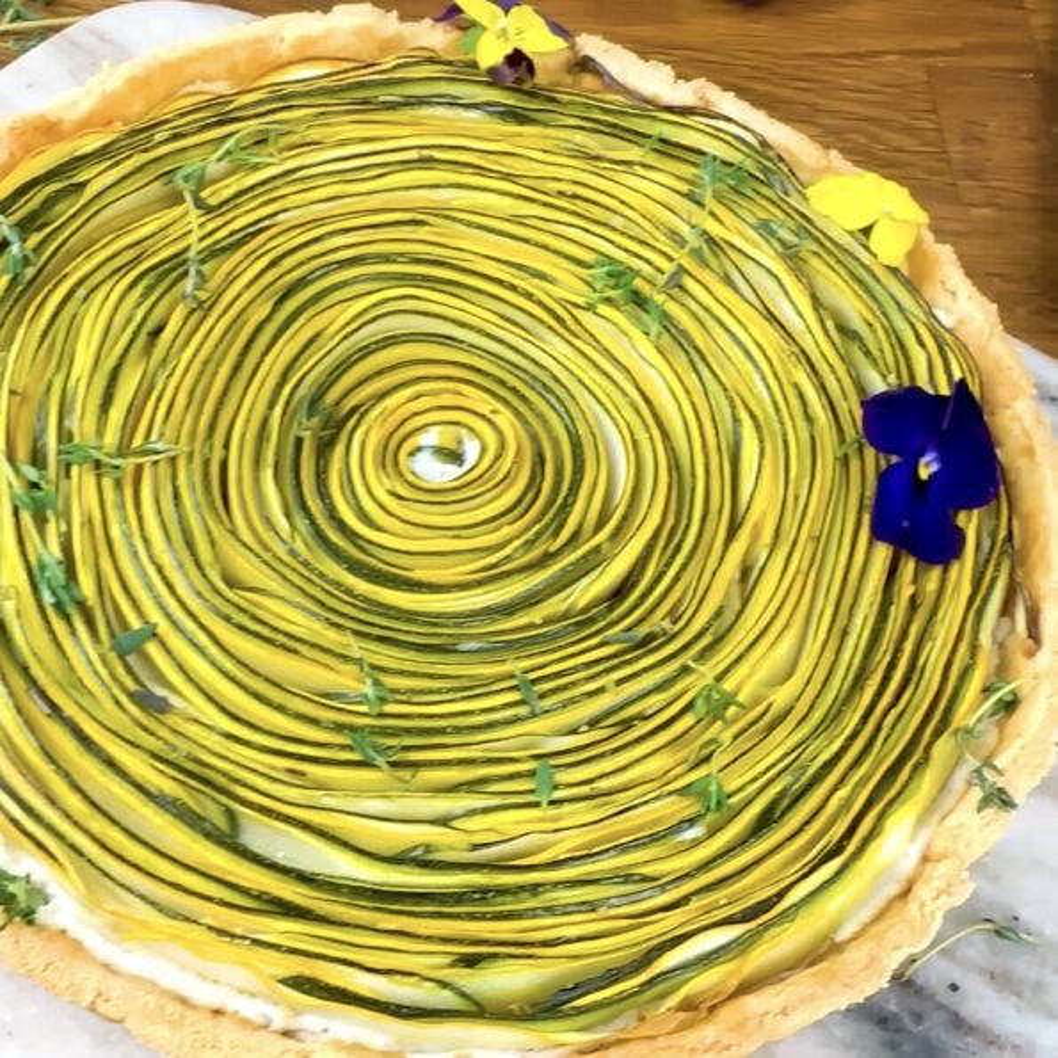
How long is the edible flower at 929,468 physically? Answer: 1.6 in
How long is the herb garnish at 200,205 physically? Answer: 1.8 in
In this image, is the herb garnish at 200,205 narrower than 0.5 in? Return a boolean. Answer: false
